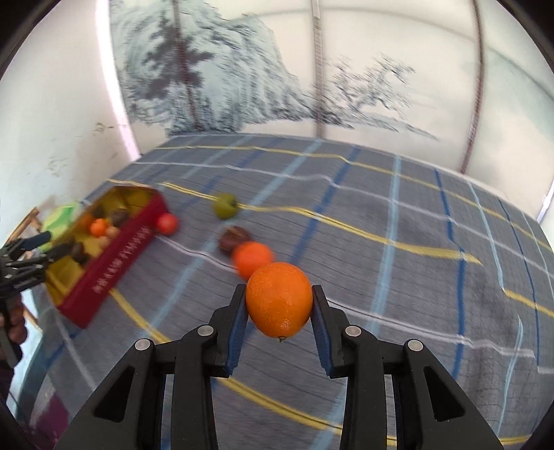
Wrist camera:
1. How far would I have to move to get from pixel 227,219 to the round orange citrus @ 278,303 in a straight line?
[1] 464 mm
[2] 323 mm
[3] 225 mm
3
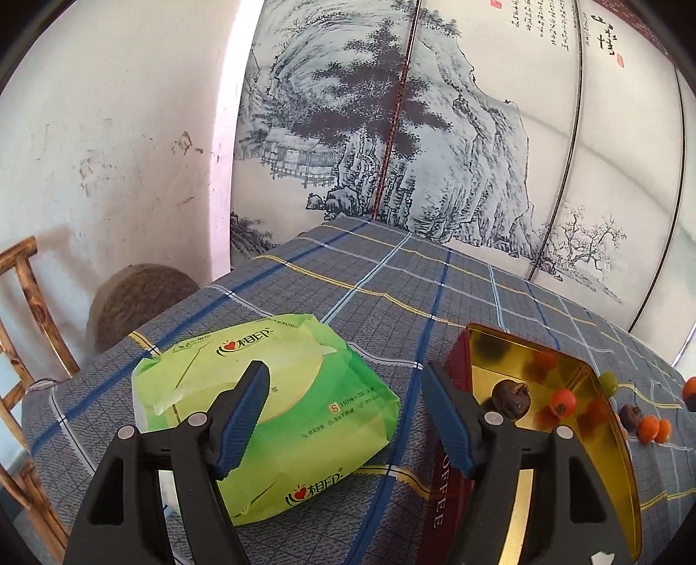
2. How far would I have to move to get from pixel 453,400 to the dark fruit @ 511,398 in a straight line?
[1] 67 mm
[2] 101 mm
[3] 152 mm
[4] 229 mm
3
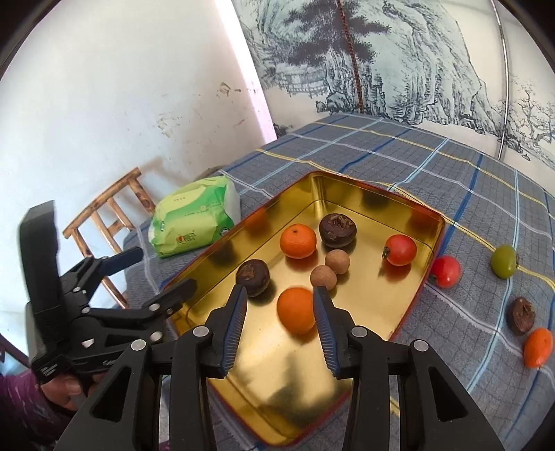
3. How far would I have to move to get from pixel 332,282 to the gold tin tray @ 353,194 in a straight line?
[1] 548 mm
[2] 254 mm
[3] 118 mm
3
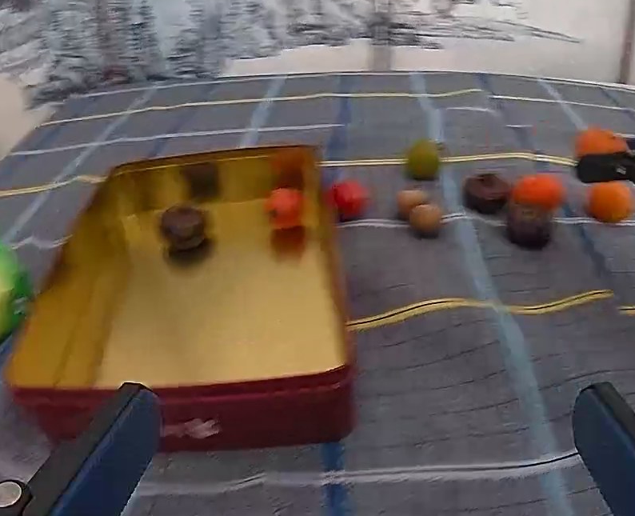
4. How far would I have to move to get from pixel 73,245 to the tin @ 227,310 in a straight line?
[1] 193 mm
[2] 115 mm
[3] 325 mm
2
